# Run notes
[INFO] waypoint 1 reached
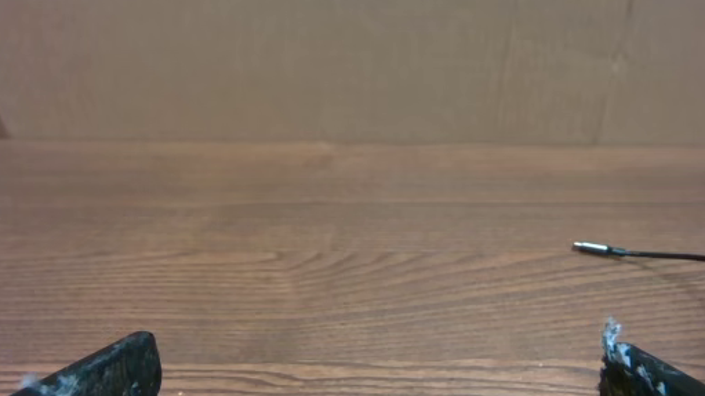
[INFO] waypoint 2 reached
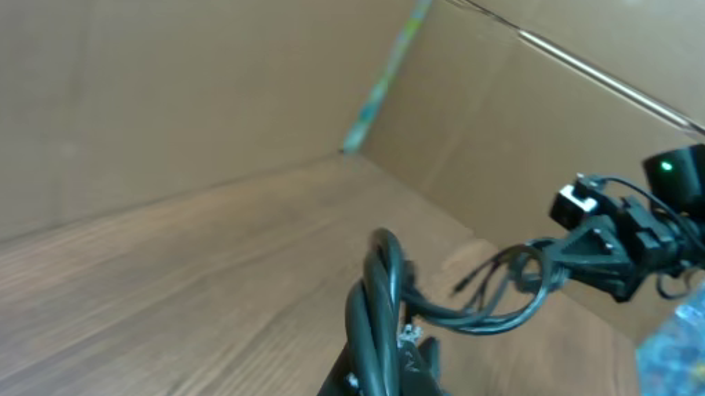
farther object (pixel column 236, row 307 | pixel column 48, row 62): Pixel column 236, row 307.
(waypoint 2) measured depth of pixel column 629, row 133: 86.2 centimetres.
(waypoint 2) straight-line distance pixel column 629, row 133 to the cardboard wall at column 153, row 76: 85.5 centimetres.
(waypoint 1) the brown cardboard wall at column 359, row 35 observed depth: 55.5 centimetres.
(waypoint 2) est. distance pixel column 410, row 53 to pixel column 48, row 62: 78.0 centimetres.
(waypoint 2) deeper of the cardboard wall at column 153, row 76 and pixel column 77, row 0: The cardboard wall at column 153, row 76.
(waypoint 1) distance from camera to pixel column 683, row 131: 58.9 centimetres.
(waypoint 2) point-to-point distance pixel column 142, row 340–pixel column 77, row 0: 33.9 centimetres.
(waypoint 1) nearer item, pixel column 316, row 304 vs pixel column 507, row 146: Pixel column 316, row 304.
